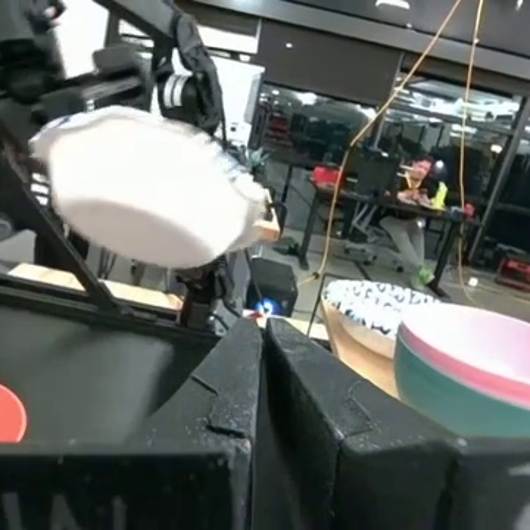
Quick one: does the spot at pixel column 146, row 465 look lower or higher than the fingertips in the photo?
Lower.
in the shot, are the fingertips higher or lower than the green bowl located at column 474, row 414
Higher.
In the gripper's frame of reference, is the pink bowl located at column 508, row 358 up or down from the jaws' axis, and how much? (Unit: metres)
0.159 m down.
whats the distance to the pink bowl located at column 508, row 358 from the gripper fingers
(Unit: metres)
0.372 m.
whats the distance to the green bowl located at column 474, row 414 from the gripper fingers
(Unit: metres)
0.274 m.
